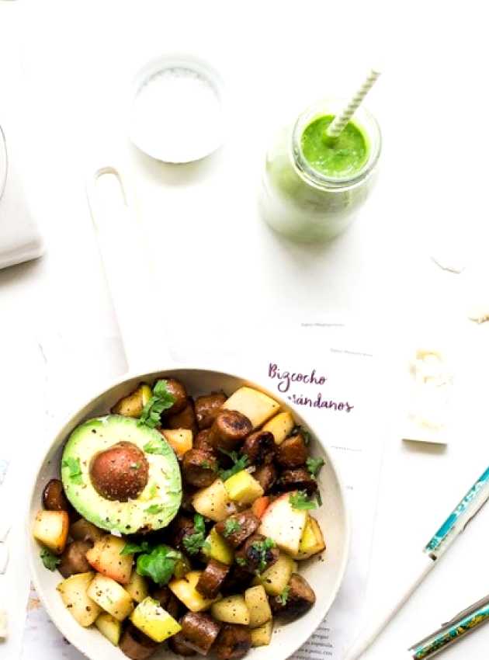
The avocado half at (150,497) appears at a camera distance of 36 inches.
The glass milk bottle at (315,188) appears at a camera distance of 37 inches.
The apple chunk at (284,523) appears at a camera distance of 37 inches.
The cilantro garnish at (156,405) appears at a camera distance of 37 inches.
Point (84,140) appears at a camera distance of 41 inches.
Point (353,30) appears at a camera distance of 41 inches.
